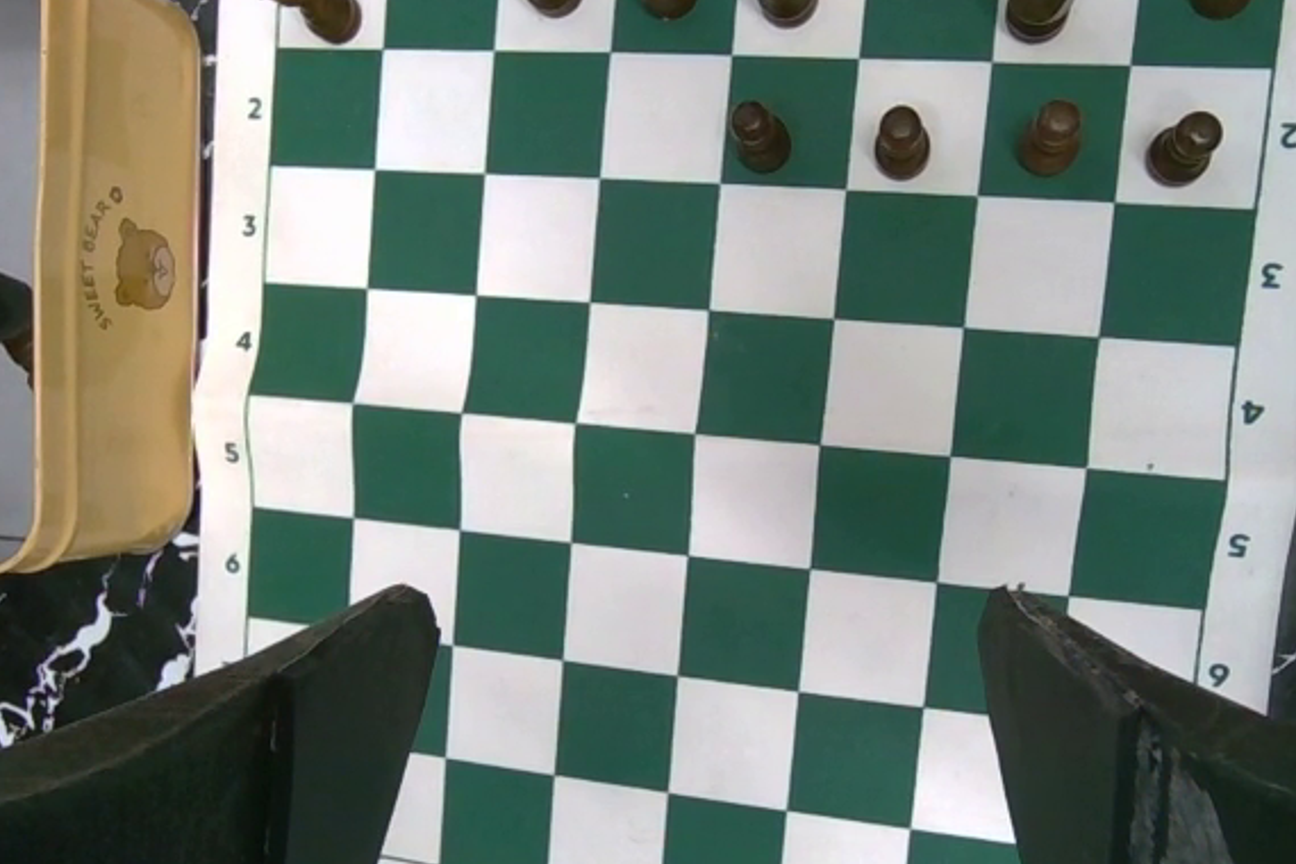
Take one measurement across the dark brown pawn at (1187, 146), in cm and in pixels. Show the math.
True size ≈ 2.3 cm
Opposite edges: (1156, 178), (1216, 118)
Apparent size = √((1216 − 1156)² + (178 − 118)²) = 85 px
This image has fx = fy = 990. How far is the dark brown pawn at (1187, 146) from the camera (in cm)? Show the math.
Depth = focal length × true size ÷ apparent size = 990 × 2.3 ÷ 85 = 26.8 cm
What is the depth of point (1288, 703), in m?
0.272
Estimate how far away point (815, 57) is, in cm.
28.1
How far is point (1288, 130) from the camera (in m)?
0.261
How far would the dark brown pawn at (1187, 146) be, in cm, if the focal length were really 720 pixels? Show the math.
Depth = focal length × true size ÷ apparent size = 720 × 2.3 ÷ 85 = 19.5 cm
